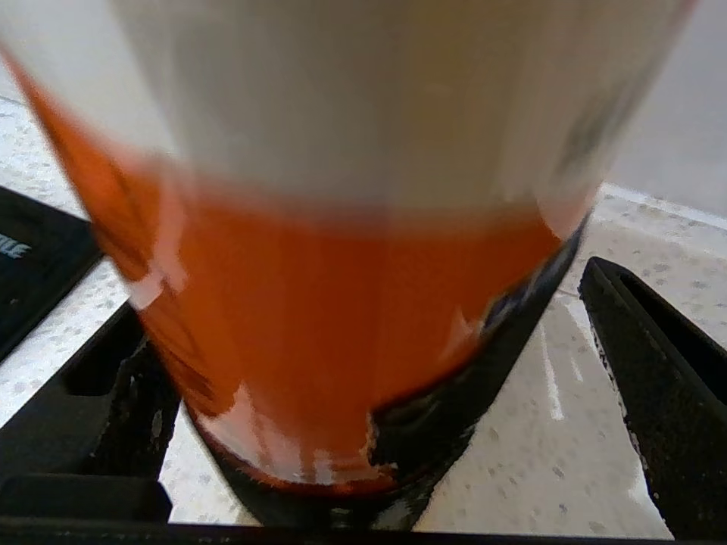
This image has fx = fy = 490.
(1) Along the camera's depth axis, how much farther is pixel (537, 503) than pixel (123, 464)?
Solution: approximately 2.2 in
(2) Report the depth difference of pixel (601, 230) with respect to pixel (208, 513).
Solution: approximately 2.2 in
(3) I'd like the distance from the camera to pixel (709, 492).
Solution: approximately 2.9 in
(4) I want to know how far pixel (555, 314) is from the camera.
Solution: approximately 6.5 in
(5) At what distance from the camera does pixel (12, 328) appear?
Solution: approximately 6.2 in
